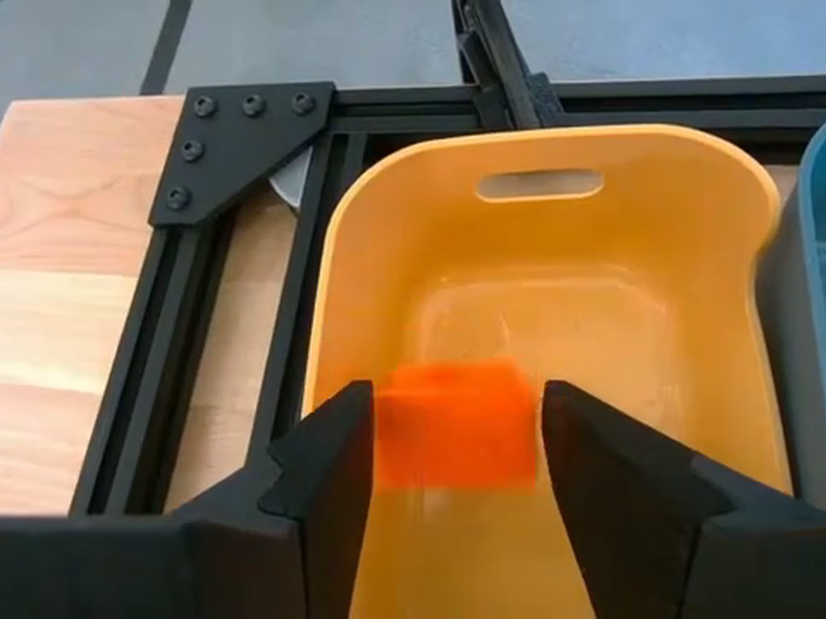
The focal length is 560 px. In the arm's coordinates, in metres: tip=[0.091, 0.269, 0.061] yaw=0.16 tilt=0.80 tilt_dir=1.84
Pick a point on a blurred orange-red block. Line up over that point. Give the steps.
Blurred orange-red block: pixel (451, 427)
Where the gripper would land: (455, 417)
Offset right in the picture ~ 0.000 m
Offset up in the picture ~ -0.001 m
Picture right, in the arm's axes = (cos(yaw), sin(yaw)) = (cos(0.16), sin(0.16)) = (0.987, 0.159)
Picture up, in the arm's axes = (-sin(yaw), cos(yaw)) = (-0.159, 0.987)
Move = offset right * picture right + offset up * picture up = 0.000 * (0.987, 0.159) + (-0.001) * (-0.159, 0.987) = (0.000, -0.001) m
Goal = tip + move = (0.091, 0.269) + (0.000, -0.001) = (0.091, 0.268) m
Distance to move = sqrt(0.000**2 + (-0.001)**2) = 0.001 m
Lined up before moving (within 0.02 m)? 0.001 < 0.02, so yes
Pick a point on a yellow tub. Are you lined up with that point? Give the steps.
Yellow tub: pixel (363, 294)
Where the gripper would land: (455, 417)
Offset right in the picture ~ -0.024 m
Offset up in the picture ~ 0.043 m
Picture right, in the arm's axes = (cos(yaw), sin(yaw)) = (cos(0.16), sin(0.16)) = (0.987, 0.159)
Picture up, in the arm's axes = (-sin(yaw), cos(yaw)) = (-0.159, 0.987)
Move = offset right * picture right + offset up * picture up = -0.024 * (0.987, 0.159) + 0.043 * (-0.159, 0.987) = (-0.031, 0.039) m
Goal = tip + move = (0.091, 0.269) + (-0.031, 0.039) = (0.060, 0.308) m
Distance to move = sqrt((-0.031)**2 + 0.039**2) = 0.050 m
Lined up (within 0.02 m)? 0.050 >= 0.02, so no
